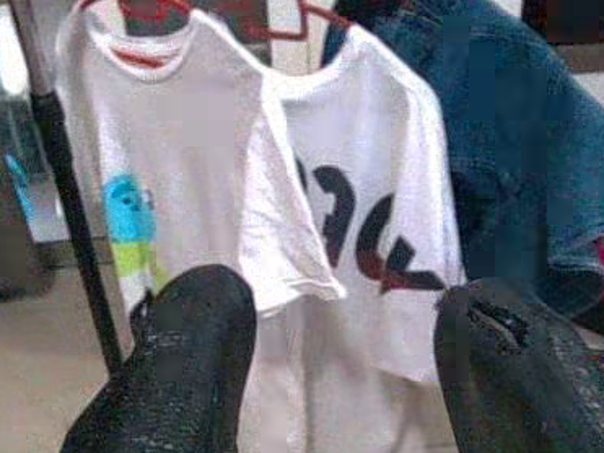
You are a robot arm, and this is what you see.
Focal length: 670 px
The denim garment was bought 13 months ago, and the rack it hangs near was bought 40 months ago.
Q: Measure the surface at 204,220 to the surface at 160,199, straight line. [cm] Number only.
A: 6.2
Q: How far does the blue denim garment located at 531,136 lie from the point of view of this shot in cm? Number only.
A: 56.5
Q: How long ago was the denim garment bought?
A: 13 months ago
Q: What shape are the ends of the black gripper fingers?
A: Rounded
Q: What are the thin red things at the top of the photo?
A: They are clothes hangers.
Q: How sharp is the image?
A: Blurry and low in detail
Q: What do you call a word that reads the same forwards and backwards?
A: A word that reads the same both ways is called a palindrome.
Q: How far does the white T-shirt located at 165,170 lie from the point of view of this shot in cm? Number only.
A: 64.8
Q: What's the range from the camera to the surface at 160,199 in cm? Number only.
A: 66.7
